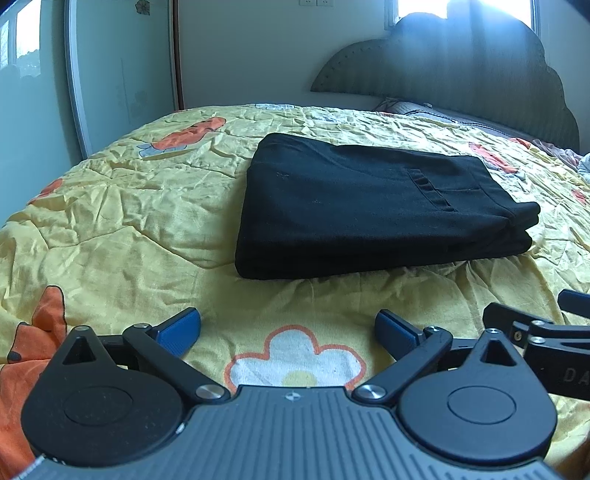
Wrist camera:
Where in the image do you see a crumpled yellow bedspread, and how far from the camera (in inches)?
x=122, y=222, 8.9 inches

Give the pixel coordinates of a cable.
This image doesn't seem to have a cable in it.

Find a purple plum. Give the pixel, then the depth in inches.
I don't see any purple plum in this image.

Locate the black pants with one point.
x=372, y=207

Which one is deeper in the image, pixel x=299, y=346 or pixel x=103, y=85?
pixel x=103, y=85

